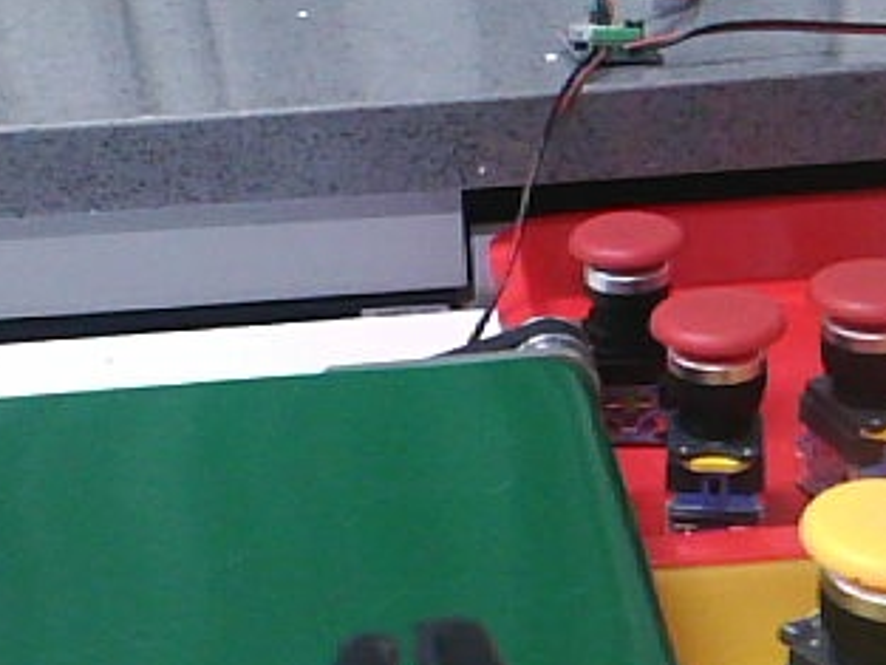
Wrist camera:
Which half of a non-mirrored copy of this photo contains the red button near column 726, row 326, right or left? Right.
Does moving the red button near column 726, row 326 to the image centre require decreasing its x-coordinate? Yes.
